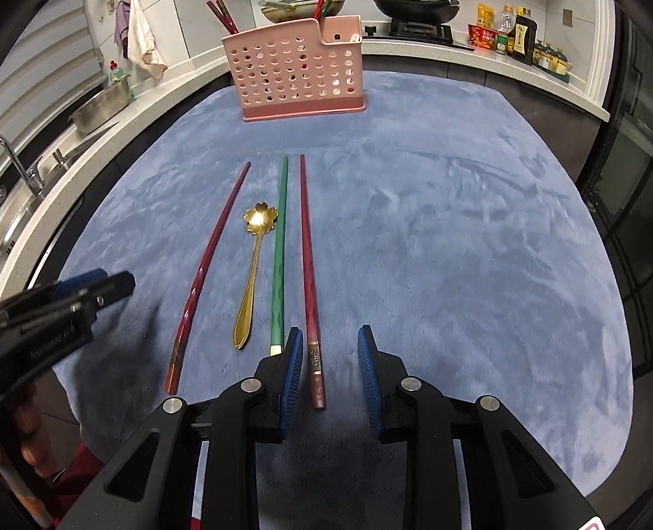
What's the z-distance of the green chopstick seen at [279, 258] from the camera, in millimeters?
190

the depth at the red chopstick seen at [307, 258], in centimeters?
19

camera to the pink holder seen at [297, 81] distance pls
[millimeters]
289

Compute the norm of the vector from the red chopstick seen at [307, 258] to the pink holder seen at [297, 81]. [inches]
10

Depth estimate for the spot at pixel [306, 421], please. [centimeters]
13

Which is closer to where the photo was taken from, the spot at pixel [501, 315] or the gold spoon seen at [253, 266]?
spot at pixel [501, 315]

